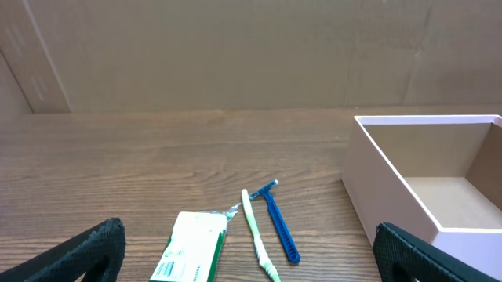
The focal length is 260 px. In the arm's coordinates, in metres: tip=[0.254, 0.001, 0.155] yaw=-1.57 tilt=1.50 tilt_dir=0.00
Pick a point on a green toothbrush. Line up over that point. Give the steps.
Green toothbrush: pixel (263, 261)
Going straight down, the gripper lands: below the picture
Gap right in the picture ~ 0.013 m
Gap up in the picture ~ 0.096 m
Picture right, in the arm's axes = (cos(yaw), sin(yaw)) = (cos(-1.57), sin(-1.57)) = (0.001, -1.000)
Picture up, in the arm's axes = (-sin(yaw), cos(yaw)) = (1.000, 0.001)
Move = gap right * picture right + gap up * picture up = 0.013 * (0.001, -1.000) + 0.096 * (1.000, 0.001) = (0.096, -0.013) m
Goal = tip + move = (0.254, 0.001) + (0.096, -0.013) = (0.350, -0.012) m
Distance to move = sqrt(0.096**2 + (-0.013)**2) = 0.097 m
Already lined up (within 0.02 m)? 0.097 >= 0.02, so no
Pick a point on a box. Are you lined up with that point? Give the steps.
Box: pixel (422, 176)
Going straight down, the gripper lands: below the picture
Gap right in the picture ~ 0.257 m
Gap up in the picture ~ 0.237 m
Picture right, in the arm's axes = (cos(yaw), sin(yaw)) = (cos(-1.57), sin(-1.57)) = (0.001, -1.000)
Picture up, in the arm's axes = (-sin(yaw), cos(yaw)) = (1.000, 0.001)
Move = gap right * picture right + gap up * picture up = 0.257 * (0.001, -1.000) + 0.237 * (1.000, 0.001) = (0.237, -0.257) m
Goal = tip + move = (0.254, 0.001) + (0.237, -0.257) = (0.491, -0.256) m
Distance to move = sqrt(0.237**2 + (-0.257)**2) = 0.350 m
Lined up (within 0.02 m)? 0.350 >= 0.02, so no
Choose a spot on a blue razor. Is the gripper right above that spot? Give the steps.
Blue razor: pixel (263, 192)
Going straight down, the gripper lands: below the picture
Gap right in the picture ~ 0.017 m
Gap up in the picture ~ 0.202 m
Picture right, in the arm's axes = (cos(yaw), sin(yaw)) = (cos(-1.57), sin(-1.57)) = (0.001, -1.000)
Picture up, in the arm's axes = (-sin(yaw), cos(yaw)) = (1.000, 0.001)
Move = gap right * picture right + gap up * picture up = 0.017 * (0.001, -1.000) + 0.202 * (1.000, 0.001) = (0.202, -0.017) m
Goal = tip + move = (0.254, 0.001) + (0.202, -0.017) = (0.456, -0.016) m
Distance to move = sqrt(0.202**2 + (-0.017)**2) = 0.203 m
Lined up (within 0.02 m)? 0.203 >= 0.02, so no
